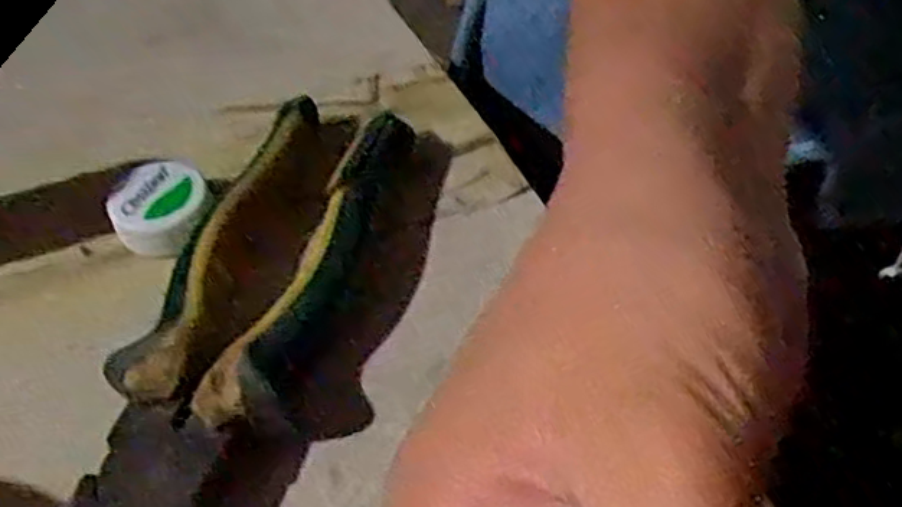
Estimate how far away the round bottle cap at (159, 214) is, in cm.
28.5
